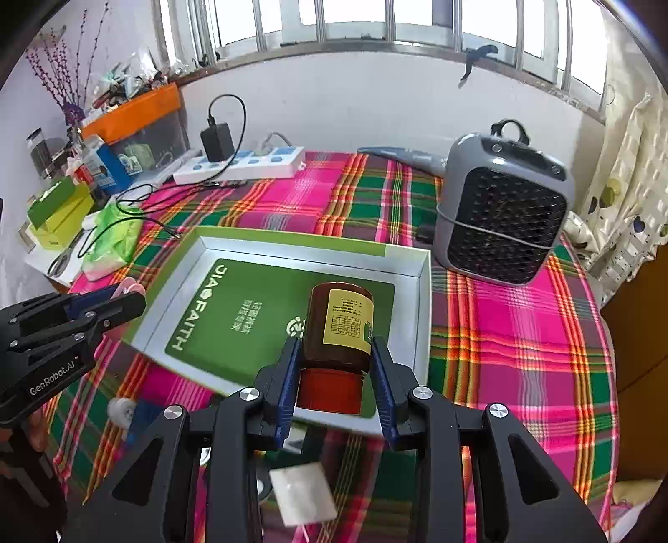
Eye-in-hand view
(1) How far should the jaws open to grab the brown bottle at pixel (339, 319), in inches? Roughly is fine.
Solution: 1 in.
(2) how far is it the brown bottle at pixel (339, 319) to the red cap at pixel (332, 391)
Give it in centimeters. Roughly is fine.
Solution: 3 cm.
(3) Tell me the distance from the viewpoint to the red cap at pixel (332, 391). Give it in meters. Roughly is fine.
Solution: 0.09 m.
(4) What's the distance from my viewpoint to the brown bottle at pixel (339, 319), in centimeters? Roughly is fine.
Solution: 10 cm.
